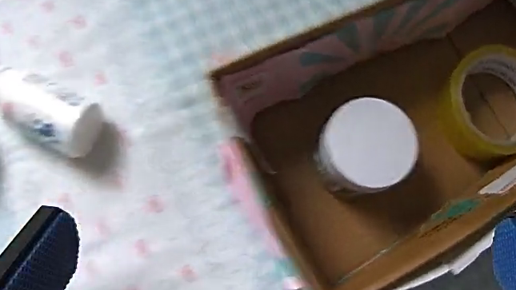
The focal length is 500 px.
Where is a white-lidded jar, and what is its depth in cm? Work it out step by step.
Pixel: (369, 143)
Edges: (317, 145), (418, 145)
Span in pixels = 418 - 317 = 101 px
Actual span ≈ 7.5 cm
Distance from the camera = focal length × actual span / span in pixels = 500 × 7.5 / 101 = 37.1 cm
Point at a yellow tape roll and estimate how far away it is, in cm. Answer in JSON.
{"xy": [499, 104], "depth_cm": 42.7}
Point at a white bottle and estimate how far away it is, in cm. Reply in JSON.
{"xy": [44, 110], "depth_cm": 35.8}
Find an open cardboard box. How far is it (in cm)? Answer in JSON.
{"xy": [456, 247], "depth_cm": 29.3}
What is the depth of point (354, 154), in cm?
34.7
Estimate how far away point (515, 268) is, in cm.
9.7
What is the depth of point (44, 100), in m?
0.362
